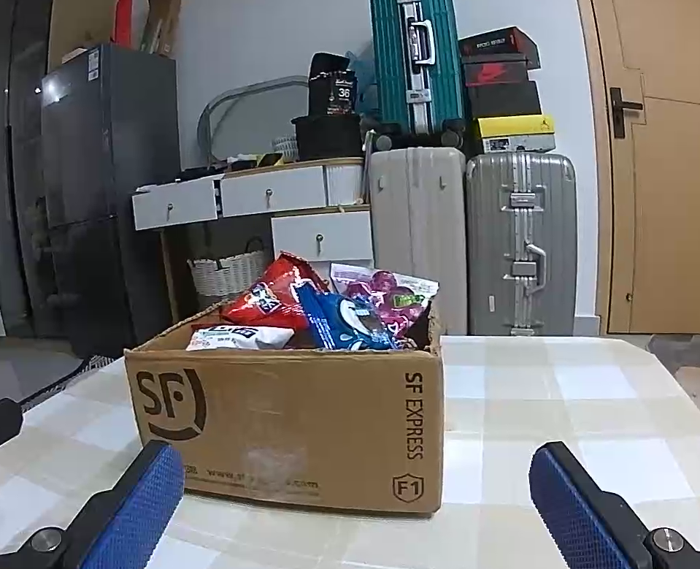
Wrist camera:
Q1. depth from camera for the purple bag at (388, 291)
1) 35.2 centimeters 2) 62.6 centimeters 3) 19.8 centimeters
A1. 1)

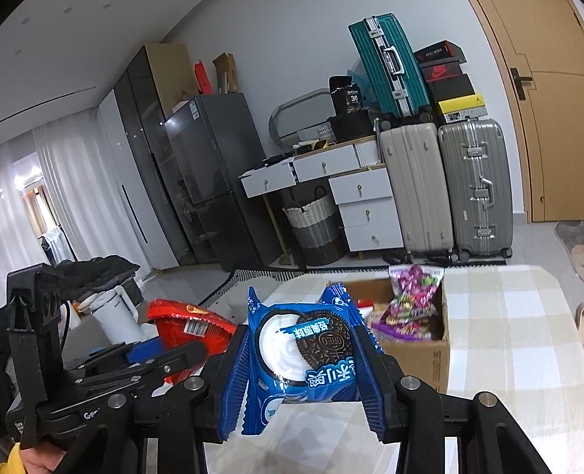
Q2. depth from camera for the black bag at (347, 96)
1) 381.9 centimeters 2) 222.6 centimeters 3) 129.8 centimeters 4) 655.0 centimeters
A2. 3)

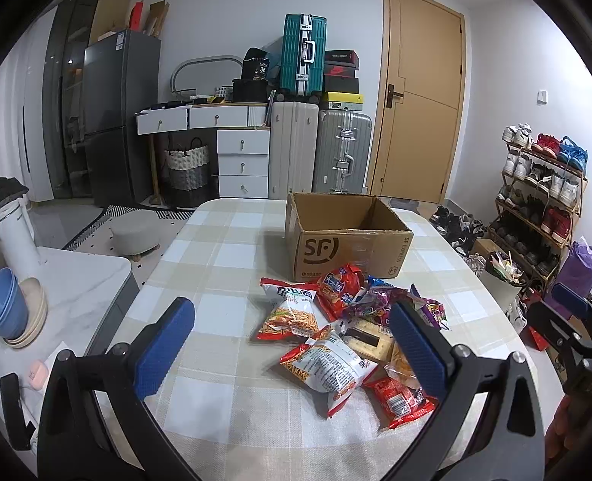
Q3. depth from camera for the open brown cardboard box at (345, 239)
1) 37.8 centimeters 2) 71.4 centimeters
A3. 1)

